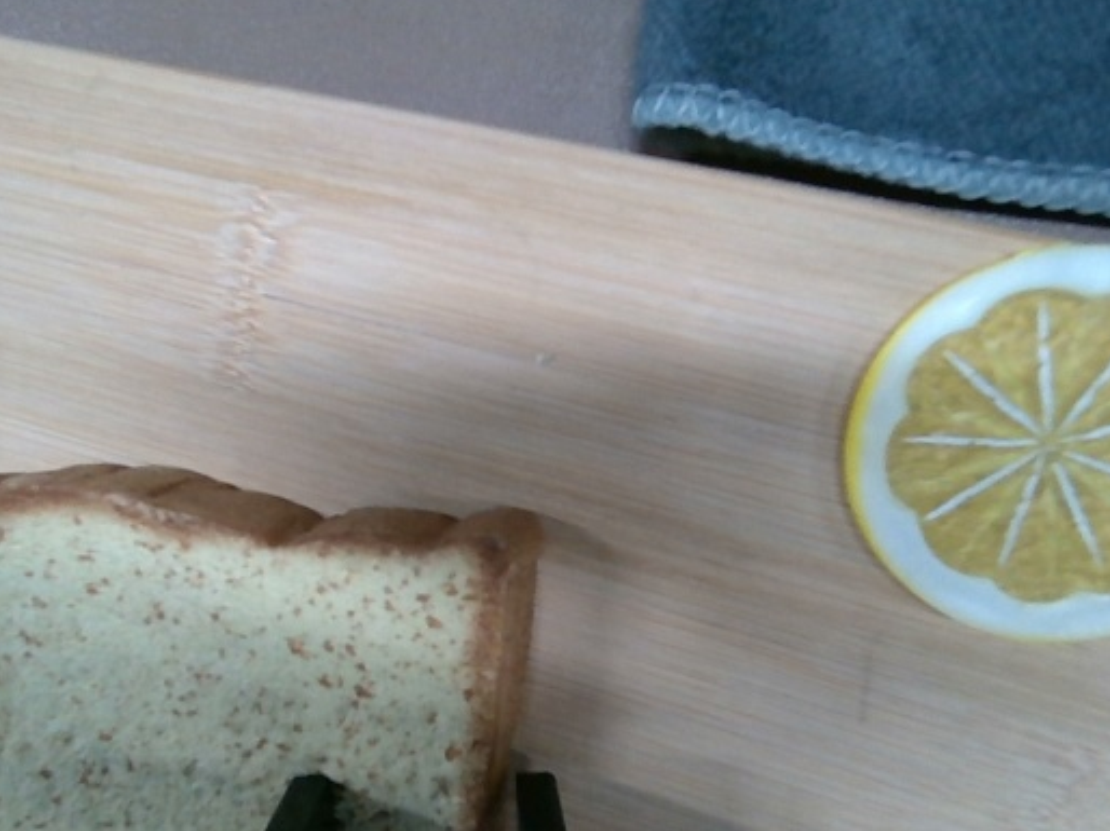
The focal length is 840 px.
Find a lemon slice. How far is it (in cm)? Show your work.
Position in the image: (1005, 441)
Endpoints: (1005, 262), (1005, 633)
Apparent size = 633 - 262 = 371 px
True size ≈ 5.7 cm
Distance from the camera = focal length × true size / apparent size = 840 × 5.7 / 371 = 12.9 cm
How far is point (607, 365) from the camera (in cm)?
14.0
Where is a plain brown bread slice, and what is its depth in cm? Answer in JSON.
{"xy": [102, 652], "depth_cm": 15.7}
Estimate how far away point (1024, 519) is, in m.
0.13
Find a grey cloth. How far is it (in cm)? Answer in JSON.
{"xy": [996, 96], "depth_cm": 12.4}
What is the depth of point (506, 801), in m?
0.16
